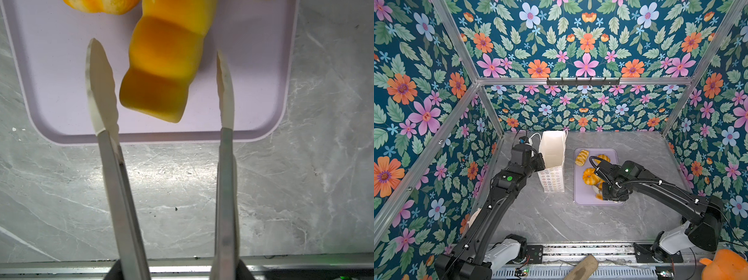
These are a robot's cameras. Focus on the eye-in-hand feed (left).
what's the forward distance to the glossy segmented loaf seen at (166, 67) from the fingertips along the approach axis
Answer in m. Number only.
0.089
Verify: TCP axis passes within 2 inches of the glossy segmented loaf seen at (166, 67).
no
